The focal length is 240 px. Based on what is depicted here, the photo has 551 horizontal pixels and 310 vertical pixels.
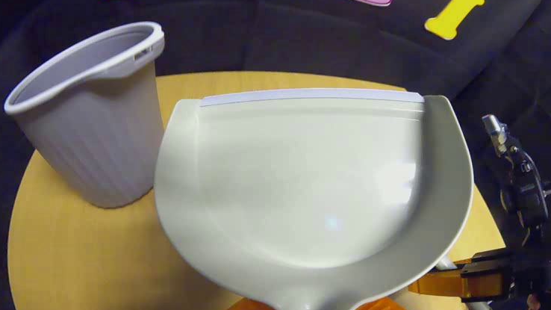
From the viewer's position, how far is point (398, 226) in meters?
0.12

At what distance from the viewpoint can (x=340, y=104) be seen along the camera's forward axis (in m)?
0.15

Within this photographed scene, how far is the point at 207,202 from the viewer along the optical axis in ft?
0.48

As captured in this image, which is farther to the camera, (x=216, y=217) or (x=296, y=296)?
(x=216, y=217)

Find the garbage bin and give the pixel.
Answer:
(93, 122)

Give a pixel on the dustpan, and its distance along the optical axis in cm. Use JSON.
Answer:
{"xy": [313, 181], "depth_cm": 14.5}

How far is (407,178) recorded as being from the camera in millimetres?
136

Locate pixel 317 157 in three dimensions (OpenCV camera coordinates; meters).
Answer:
(0.026, 0.002, 0.149)

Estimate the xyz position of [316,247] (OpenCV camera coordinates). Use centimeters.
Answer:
(2.3, 6.1, 12.7)

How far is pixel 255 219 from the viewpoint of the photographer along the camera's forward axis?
0.14m

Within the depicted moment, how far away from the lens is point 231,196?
0.485 ft

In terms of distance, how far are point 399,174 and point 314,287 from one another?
0.314ft

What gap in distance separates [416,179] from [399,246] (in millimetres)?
52

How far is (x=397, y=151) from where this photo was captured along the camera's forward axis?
0.14 m

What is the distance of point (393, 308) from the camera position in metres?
0.07

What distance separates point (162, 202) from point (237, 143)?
6.4 centimetres

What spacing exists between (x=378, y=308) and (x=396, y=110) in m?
0.14
